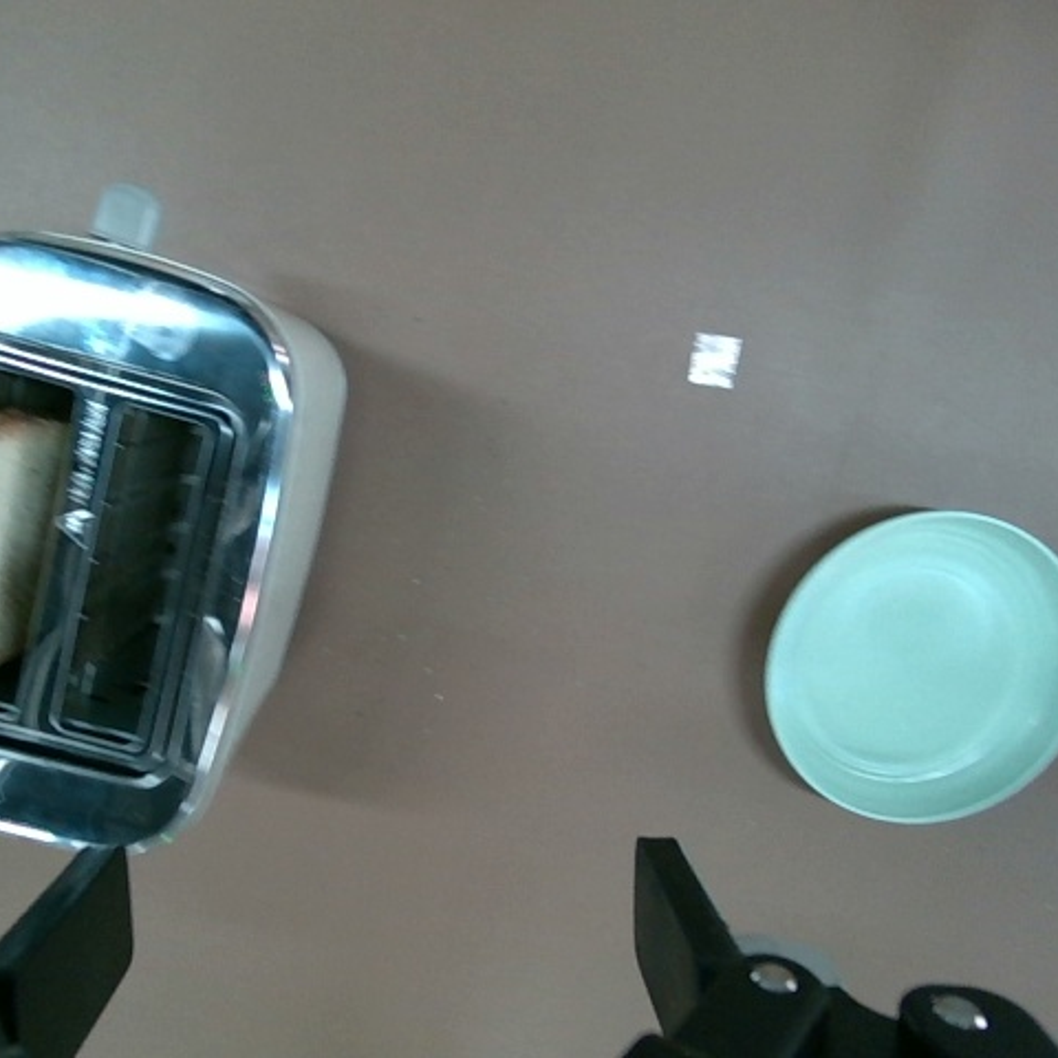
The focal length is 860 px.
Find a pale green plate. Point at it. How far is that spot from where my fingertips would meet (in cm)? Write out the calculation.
Where the fingertips would meet: at (387, 861), depth ≈ 16.4 cm
Pale green plate: at (931, 655), depth ≈ 53.1 cm
Forward = object depth − fingertip depth = 53.1 − 16.4 = 36.7 cm
Right of the fingertips ≈ 31.7 cm
Down from the fingertips ≈ 1.1 cm
Straight-line distance = √(forward² + right² + down²) = √(36.7² + 31.7² + 1.1²) = 48.5 cm
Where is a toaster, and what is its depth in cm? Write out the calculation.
Pixel: (197, 395)
Edge pixels: (16, 834), (154, 255)
Apparent size = √((154 − 16)² + (834 − 255)²) = 595 px
True size ≈ 24.5 cm
Depth = focal length × true size / apparent size = 860 × 24.5 / 595 = 35.4 cm
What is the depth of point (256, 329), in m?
0.323
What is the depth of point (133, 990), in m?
0.575
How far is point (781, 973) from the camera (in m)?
0.104
